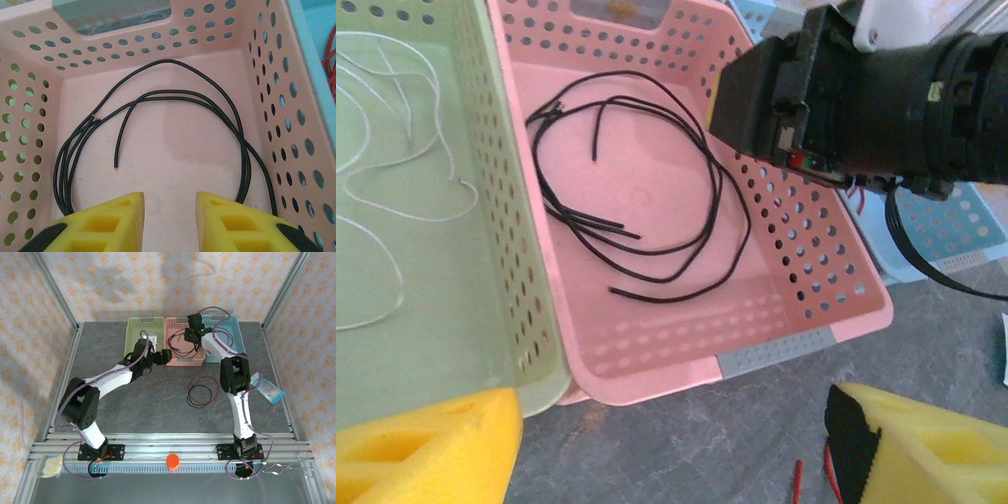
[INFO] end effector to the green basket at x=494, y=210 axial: 6 inches
